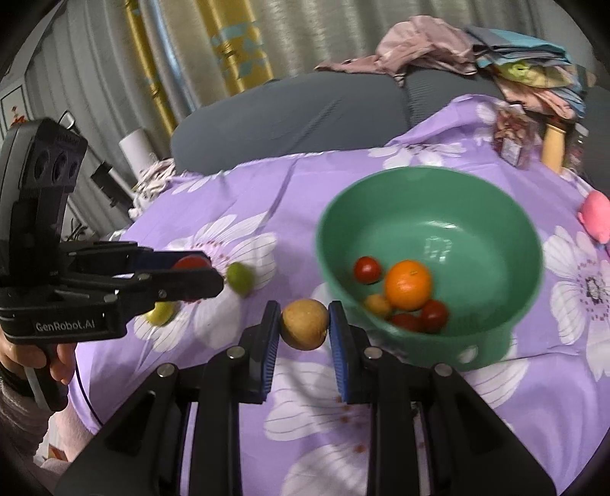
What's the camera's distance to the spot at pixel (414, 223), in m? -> approximately 0.261 meters
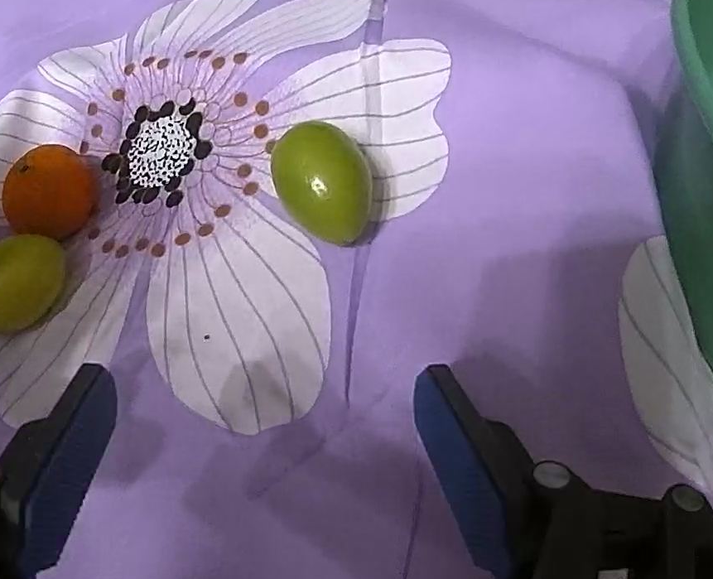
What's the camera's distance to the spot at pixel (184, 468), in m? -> approximately 0.145 meters
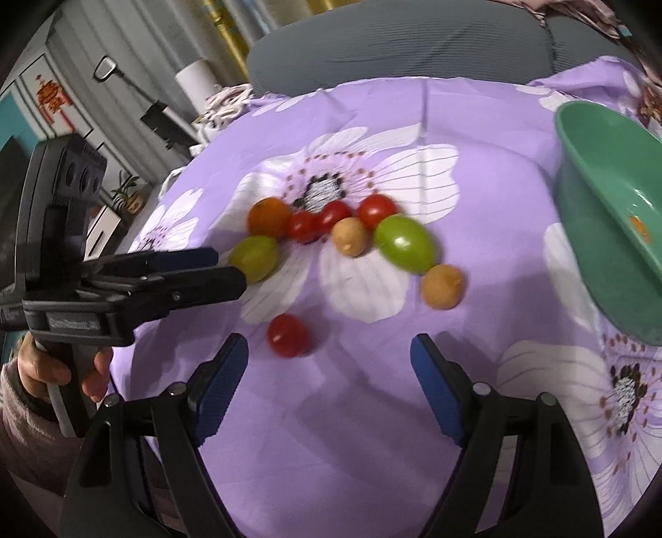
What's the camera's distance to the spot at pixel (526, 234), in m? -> approximately 0.120 meters
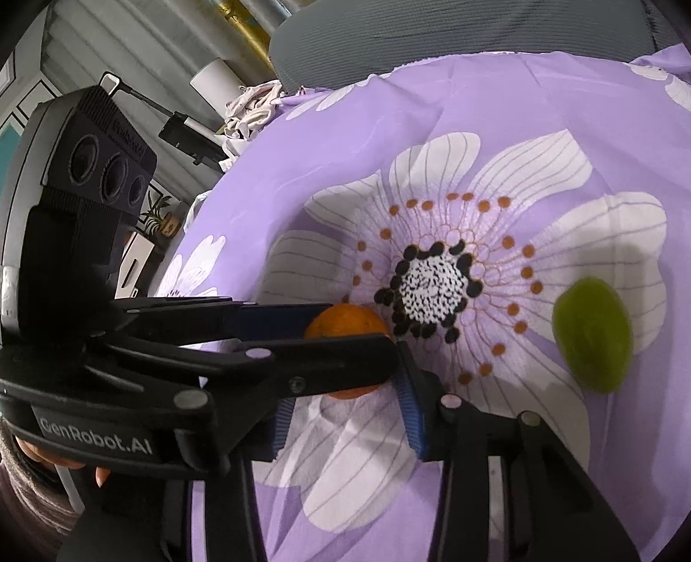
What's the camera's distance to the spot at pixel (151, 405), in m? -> approximately 0.036 meters
